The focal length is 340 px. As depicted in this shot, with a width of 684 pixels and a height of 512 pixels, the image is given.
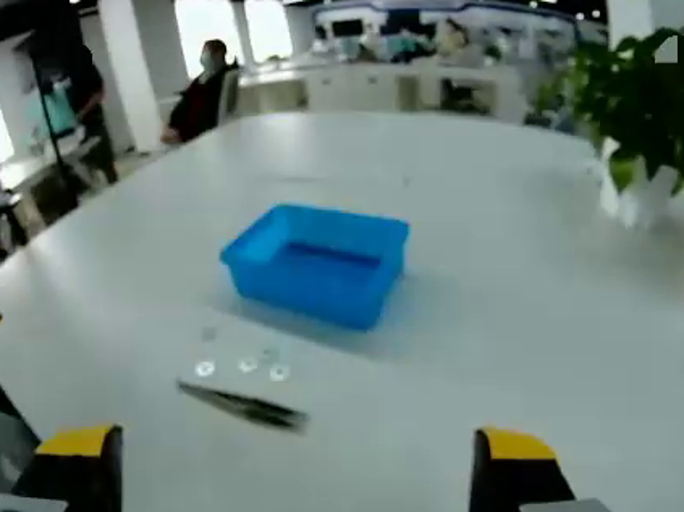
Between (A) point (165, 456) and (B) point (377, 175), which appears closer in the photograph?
(A) point (165, 456)

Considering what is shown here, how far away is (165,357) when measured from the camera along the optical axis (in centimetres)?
29.0

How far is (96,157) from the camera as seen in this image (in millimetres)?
1968

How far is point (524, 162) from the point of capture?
639mm

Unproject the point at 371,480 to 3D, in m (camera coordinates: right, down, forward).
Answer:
(0.025, 0.151, 0.197)

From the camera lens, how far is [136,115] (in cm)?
333.2

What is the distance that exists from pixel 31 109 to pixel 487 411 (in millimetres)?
2227

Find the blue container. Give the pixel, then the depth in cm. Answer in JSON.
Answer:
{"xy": [314, 264], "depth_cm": 39.7}

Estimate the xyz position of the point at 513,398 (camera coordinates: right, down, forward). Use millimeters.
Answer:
(143, 113, 238)

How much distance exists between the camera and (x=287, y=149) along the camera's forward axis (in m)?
0.776

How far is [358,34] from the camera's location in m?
4.379

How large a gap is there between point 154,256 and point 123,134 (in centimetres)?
435.9

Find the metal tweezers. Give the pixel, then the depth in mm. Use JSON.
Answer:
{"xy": [244, 406], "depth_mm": 249}

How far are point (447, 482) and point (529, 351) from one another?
14.5 cm

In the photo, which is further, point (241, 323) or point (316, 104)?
point (316, 104)

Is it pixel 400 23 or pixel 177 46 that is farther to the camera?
pixel 400 23

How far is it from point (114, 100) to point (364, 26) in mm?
3692

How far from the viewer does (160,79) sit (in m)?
3.165

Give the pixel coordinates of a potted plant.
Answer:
(654, 112)

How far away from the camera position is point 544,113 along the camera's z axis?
1736mm
